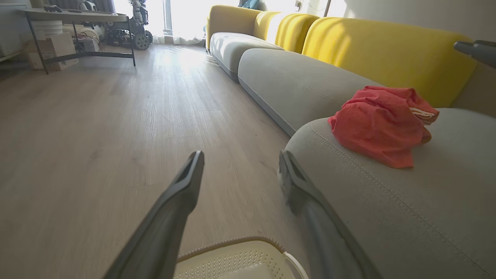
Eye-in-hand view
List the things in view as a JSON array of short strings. ["sofa", "red cloth item", "cream basket", "gripper fingers", "table", "wheeled object", "floor", "window"]
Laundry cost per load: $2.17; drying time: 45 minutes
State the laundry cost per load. The laundry cost per load is $2.17.
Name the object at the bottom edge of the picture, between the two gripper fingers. A cream basket
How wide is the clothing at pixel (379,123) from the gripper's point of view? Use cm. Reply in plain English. About 22 centimeters.
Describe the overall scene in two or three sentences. A gripper's two dark fingers reach into a bright room with a pale wood-look floor. A long grey sofa with yellow backrests runs along the right side, with a crumpled red cloth item on its seat. A cream container is at the bottom edge, and a table and a wheeled object stand in the background near a bright window.
